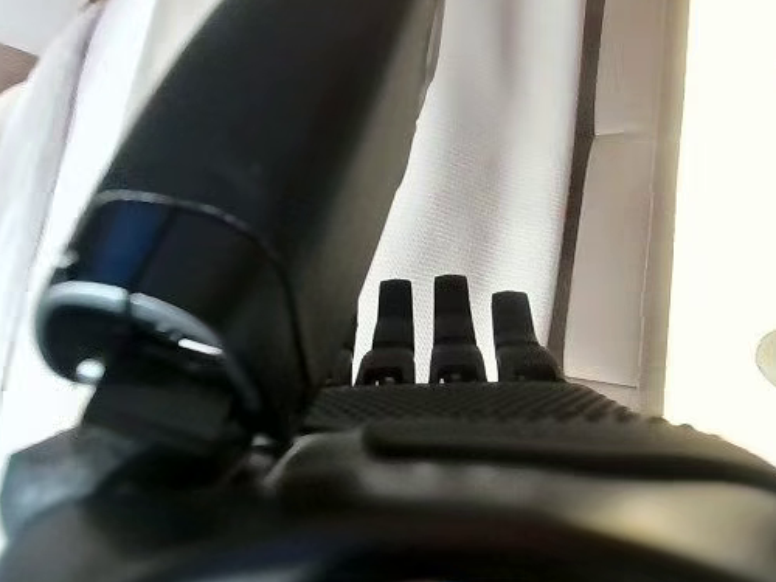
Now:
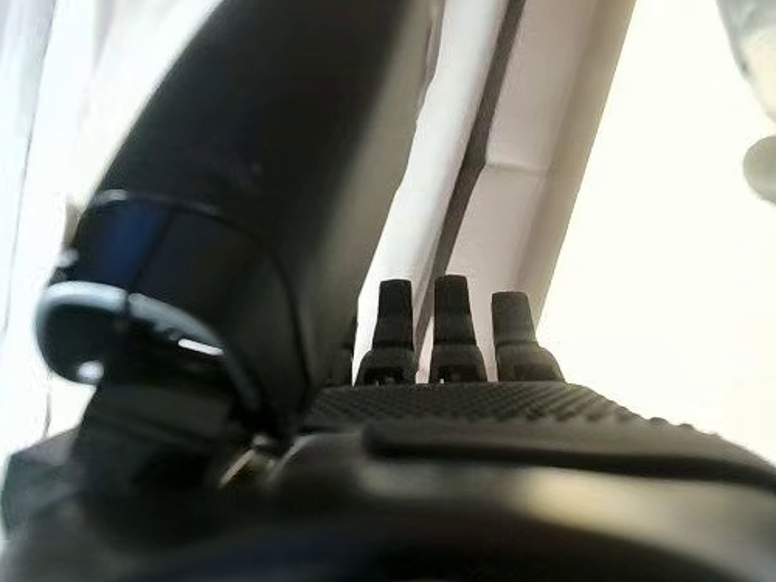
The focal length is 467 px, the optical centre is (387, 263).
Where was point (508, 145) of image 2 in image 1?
[589, 353]
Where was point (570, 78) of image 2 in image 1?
[641, 278]
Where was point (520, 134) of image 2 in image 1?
[600, 340]
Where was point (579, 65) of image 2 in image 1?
[648, 265]
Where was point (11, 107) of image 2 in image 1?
out of view
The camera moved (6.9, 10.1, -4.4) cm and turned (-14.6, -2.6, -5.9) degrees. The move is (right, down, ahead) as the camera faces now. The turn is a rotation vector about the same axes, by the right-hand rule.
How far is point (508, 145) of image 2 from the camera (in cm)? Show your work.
Match in image 1: (589, 353)
Lens distortion: small
With the camera's turn undone = (589, 353) rotated by (14.6, 2.6, 5.9) degrees = (606, 255)
Parallax in y = 255 - 145 = 110 px
Pixels from centre = 255 - 263 = -8 px
Depth = (focal length · move down - pixels from centre · move ahead) / parallax = (467 · 10.1 - (-8) · (-4.4)) / 110 = (4716.7 - 35.2) / 110 = 4681.5 / 110 = 42.6 cm
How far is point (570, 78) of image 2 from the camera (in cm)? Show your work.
Match in image 1: (641, 278)
Lens distortion: small
With the camera's turn undone = (641, 278) rotated by (14.6, 2.6, 5.9) degrees = (677, 185)
Parallax in x = 677 - 570 = 107 px
Pixels from centre = 677 - 387 = 290 px
Depth = (focal length · move right - pixels from centre · move ahead) / parallax = (467 · 6.9 - 290 · (-4.4)) / 107 = (3222.3 - (-1276)) / 107 = 4498.3 / 107 = 42.0 cm
